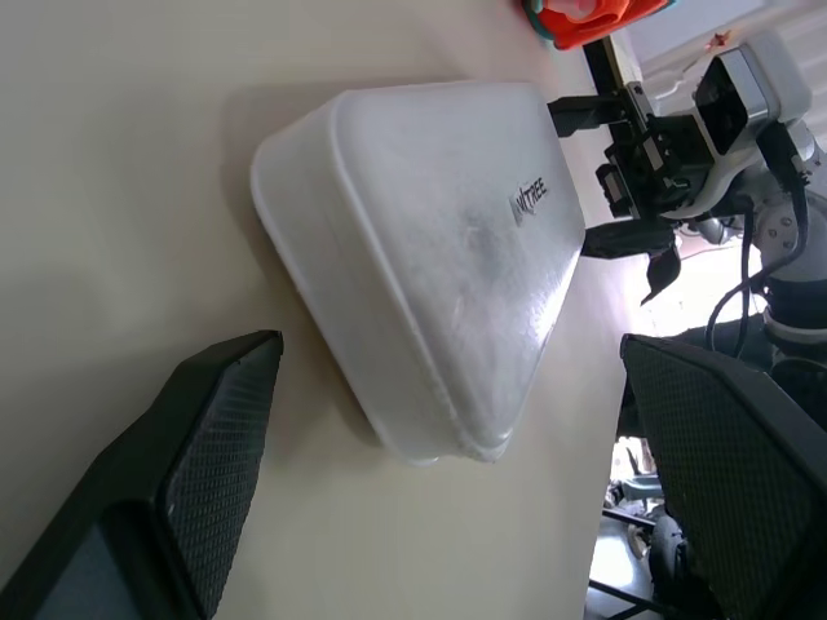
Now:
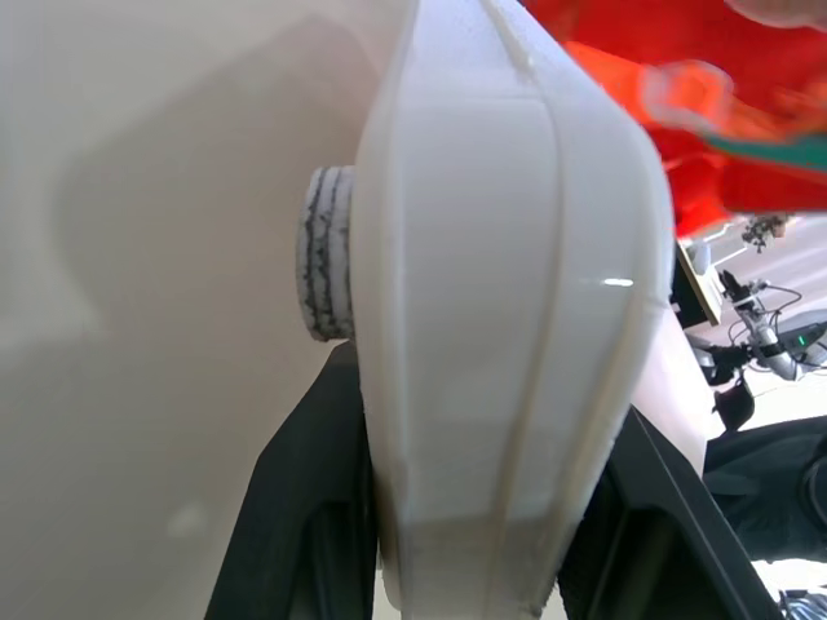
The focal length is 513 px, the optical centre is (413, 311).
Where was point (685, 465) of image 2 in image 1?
on the gripper
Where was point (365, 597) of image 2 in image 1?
on the gripper
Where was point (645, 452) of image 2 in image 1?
on the gripper
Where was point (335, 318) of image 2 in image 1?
moved
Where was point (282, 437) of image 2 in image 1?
on the gripper
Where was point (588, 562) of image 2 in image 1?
on the gripper
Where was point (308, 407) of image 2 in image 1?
on the gripper
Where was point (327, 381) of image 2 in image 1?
on the gripper
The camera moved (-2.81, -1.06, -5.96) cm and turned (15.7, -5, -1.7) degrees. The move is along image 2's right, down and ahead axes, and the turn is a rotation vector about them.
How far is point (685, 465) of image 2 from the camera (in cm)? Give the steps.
In image 1: it moves with the camera, so can't triangulate
Depth by eye ≈ 6.3 cm
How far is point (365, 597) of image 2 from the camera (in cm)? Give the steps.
In image 1: it moves with the camera, so can't triangulate
Depth by eye ≈ 6.1 cm
